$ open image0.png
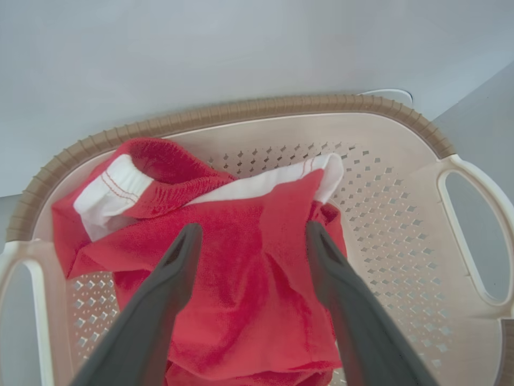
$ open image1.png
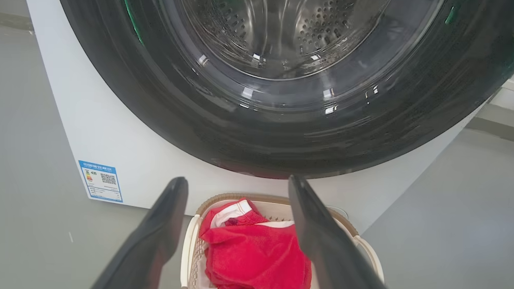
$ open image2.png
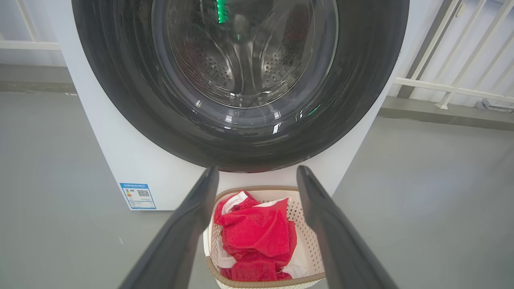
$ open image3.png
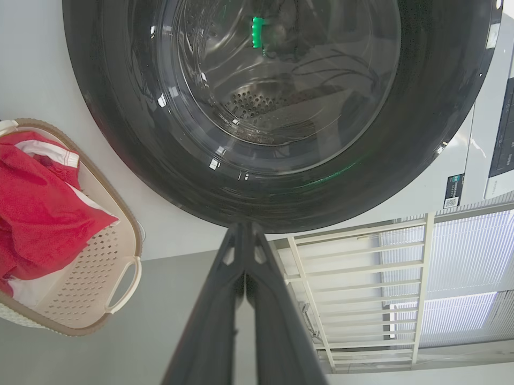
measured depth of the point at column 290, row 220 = 46.7 centimetres
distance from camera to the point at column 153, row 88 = 40.5 centimetres
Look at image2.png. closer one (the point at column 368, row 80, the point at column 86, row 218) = the point at column 368, row 80
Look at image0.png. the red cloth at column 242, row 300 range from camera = 15.3 centimetres
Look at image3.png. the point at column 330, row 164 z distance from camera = 43.7 centimetres
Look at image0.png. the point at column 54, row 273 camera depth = 17.3 centimetres
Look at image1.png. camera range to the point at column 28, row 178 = 48.8 centimetres
